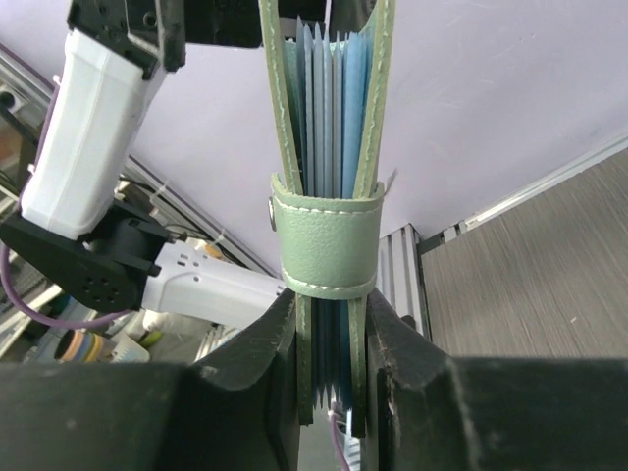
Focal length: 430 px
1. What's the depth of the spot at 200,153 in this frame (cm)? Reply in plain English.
Close to 71.6 cm.
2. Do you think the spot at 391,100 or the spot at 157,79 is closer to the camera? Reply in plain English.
I'd say the spot at 157,79.
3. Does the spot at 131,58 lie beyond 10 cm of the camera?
yes
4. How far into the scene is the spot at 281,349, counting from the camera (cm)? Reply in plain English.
About 9.0 cm.
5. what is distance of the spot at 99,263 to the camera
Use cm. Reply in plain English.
37.9 cm from the camera.
